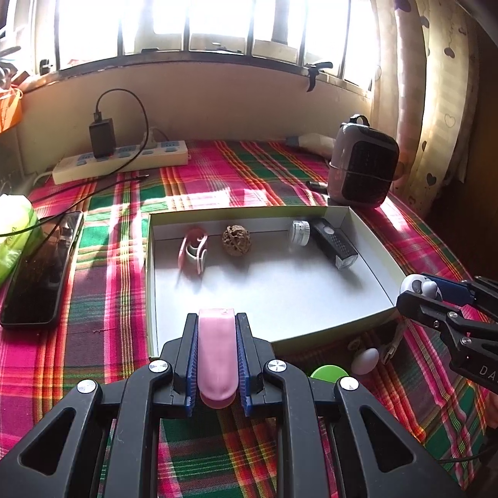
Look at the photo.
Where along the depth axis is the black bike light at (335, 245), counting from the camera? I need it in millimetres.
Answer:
Its depth is about 224 millimetres.
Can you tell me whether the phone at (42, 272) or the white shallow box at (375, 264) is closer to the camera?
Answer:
The phone, I think.
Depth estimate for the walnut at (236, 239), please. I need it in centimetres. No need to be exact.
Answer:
The walnut at (236, 239) sits about 22 centimetres away.
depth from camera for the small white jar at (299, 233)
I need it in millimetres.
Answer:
Somewhere near 233 millimetres.
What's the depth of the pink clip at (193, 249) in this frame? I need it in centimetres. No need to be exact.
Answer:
22 centimetres.
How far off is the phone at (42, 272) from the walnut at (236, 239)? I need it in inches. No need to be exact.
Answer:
roughly 8 inches
